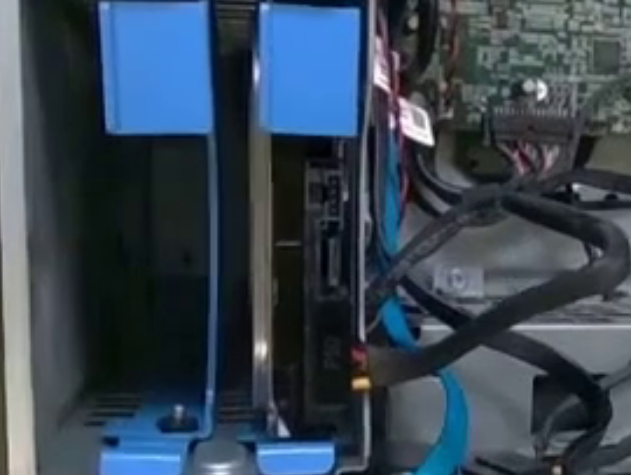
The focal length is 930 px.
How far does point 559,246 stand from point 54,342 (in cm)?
20.6

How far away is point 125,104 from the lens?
0.20 metres

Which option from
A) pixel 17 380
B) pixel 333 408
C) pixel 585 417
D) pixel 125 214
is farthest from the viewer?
pixel 125 214

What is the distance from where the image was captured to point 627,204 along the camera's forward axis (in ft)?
1.17

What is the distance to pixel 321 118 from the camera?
0.646 ft

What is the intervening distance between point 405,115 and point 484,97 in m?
0.06

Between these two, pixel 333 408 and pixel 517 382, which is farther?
pixel 517 382

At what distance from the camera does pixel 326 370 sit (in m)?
0.20

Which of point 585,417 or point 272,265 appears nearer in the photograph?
point 272,265

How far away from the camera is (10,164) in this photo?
0.594ft

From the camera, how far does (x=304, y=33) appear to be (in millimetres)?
196

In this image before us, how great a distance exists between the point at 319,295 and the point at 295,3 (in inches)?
2.42

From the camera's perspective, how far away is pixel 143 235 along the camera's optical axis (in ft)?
1.11

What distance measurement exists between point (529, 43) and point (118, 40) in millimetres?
189

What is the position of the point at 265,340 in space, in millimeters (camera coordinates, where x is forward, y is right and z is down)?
(206, -11, 23)

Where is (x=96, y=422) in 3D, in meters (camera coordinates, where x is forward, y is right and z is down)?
(0.231, -0.053, 0.046)

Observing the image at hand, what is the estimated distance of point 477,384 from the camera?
0.26 meters

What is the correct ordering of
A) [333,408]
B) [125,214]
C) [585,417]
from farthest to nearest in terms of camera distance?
[125,214] > [585,417] > [333,408]

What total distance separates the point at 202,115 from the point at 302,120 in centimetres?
2.0

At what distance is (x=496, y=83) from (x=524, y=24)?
24 millimetres

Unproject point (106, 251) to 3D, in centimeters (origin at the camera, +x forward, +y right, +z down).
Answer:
(30.4, -6.6, 0.5)

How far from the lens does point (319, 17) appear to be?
7.71 inches
